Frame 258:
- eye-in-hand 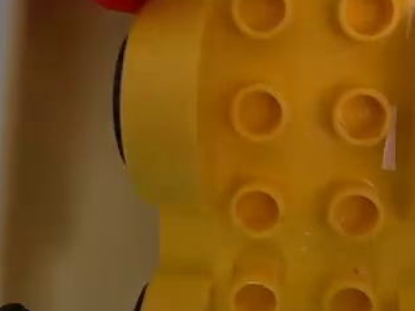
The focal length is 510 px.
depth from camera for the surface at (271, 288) about 3.2 inches
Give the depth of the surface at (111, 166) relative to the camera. about 4.5 inches
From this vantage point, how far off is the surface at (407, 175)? about 3.0 inches
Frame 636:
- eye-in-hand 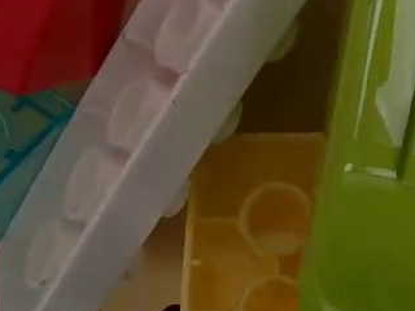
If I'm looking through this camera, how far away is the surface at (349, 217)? about 2.8 inches
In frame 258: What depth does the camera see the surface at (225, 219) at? about 3.3 inches
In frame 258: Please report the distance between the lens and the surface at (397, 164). about 3.1 inches
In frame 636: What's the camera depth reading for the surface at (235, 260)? about 3.4 inches
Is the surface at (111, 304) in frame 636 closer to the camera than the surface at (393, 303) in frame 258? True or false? false
